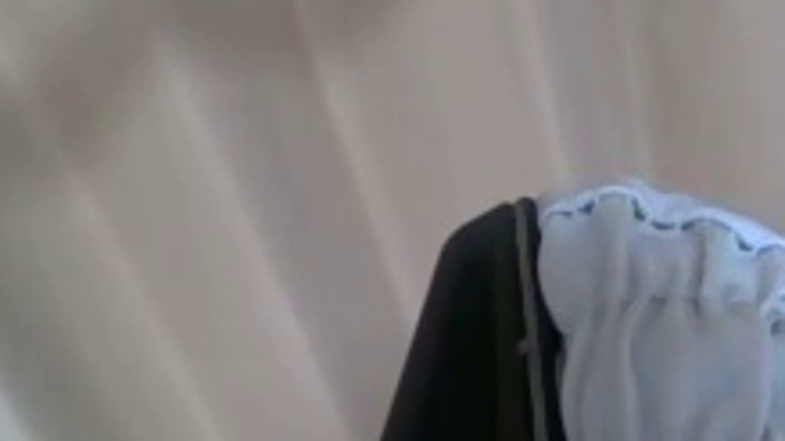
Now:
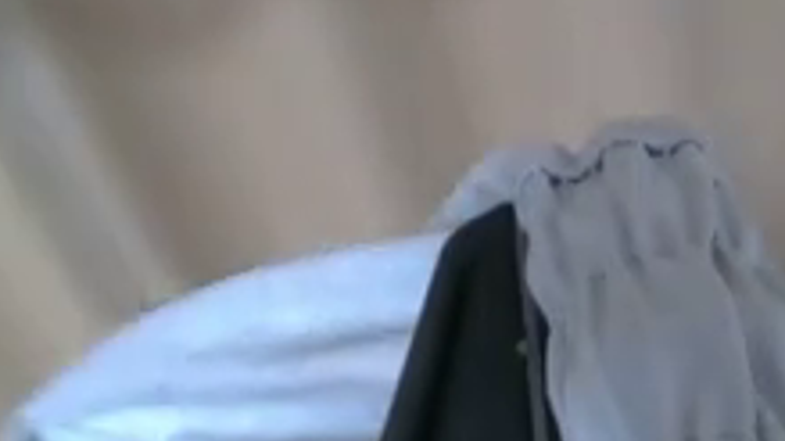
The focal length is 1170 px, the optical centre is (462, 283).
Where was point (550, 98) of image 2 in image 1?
[440, 157]
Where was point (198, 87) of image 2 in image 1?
[58, 208]
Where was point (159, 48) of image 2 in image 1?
[9, 167]
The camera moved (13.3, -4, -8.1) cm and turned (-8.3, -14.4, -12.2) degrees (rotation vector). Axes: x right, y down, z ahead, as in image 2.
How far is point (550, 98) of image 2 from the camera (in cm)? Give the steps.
Match in image 1: (440, 157)
Lens distortion: small
Corrected for the turn = (440, 157) rotated by (8.3, 14.4, 12.2) degrees = (789, 6)
Shift in x = 789 − 550 = 239 px
Pixels from centre = 789 − 462 = 327 px
Depth = (focal length × move right − pixels from centre × move ahead) ÷ shift = (1170 × 13.3 − 327 × (-8.1)) ÷ 239 = (15561 − (-2648.7)) ÷ 239 = 18209.7 ÷ 239 = 76.2 cm
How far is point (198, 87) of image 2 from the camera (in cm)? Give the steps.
Match in image 1: (58, 208)
Lens distortion: small
Corrected for the turn = (58, 208) rotated by (8.3, 14.4, 12.2) degrees = (401, -8)
Shift in x = 401 − 198 = 203 px
Pixels from centre = 401 − 462 = -61 px
Depth = (focal length × move right − pixels from centre × move ahead) ÷ shift = (1170 × 13.3 − (-61) × (-8.1)) ÷ 203 = (15561 − 494.1) ÷ 203 = 15066.9 ÷ 203 = 74.2 cm
